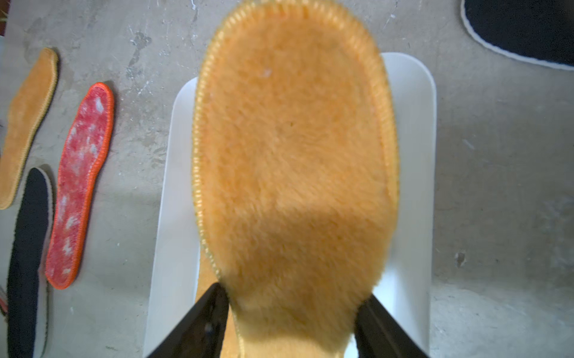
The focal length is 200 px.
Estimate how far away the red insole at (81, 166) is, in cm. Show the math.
True span ≈ 24.0 cm
Opposite edges: (52, 284), (102, 83)
Apparent span = √((102 - 52)² + (284 - 83)²) = 207 px
Distance = focal length × true span / apparent span = 200 × 24.0 / 207 = 23.2 cm
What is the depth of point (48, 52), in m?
0.29
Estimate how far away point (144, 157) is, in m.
0.23
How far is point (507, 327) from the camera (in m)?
0.12
